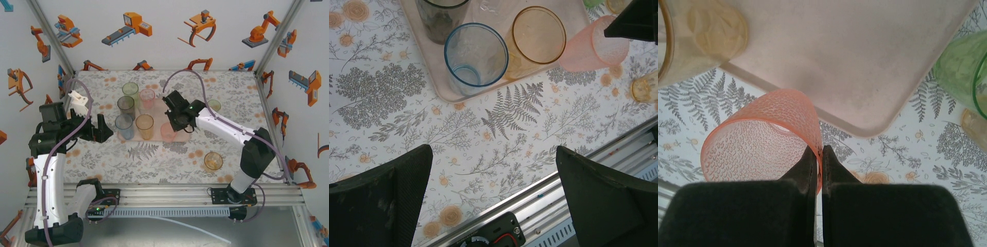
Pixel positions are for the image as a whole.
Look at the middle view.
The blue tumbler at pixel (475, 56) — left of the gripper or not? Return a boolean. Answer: true
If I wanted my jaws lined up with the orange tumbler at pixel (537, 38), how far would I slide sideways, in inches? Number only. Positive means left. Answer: -2.6
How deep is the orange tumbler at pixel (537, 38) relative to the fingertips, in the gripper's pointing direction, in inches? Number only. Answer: 8.4
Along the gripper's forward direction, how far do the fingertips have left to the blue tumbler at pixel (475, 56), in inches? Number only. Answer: 8.9
